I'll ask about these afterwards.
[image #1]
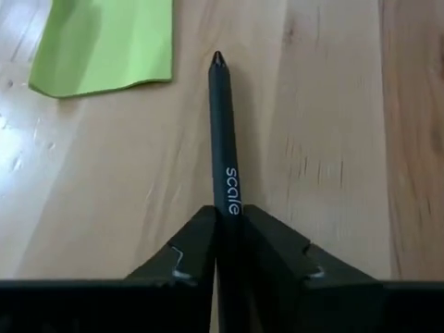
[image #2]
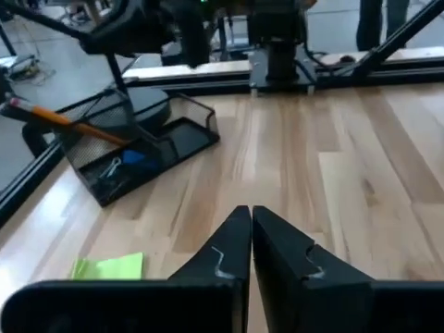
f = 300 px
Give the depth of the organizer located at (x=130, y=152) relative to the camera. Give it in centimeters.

~43.8cm

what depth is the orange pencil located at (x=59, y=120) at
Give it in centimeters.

~38.8cm

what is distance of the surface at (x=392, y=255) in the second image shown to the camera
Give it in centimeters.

~28.7cm

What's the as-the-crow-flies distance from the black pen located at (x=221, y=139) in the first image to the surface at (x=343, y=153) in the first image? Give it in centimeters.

~4.5cm

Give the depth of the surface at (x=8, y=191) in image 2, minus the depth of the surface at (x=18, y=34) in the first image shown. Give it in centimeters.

26.1cm

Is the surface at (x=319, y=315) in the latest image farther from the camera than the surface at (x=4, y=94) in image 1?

No

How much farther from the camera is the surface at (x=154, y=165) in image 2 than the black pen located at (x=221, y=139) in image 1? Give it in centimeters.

31.9cm

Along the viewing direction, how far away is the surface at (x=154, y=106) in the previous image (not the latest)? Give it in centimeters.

~13.1cm

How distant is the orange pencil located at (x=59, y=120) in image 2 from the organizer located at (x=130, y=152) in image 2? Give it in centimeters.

~9.9cm

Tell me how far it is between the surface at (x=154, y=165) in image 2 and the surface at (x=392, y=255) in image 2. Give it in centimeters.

~31.0cm

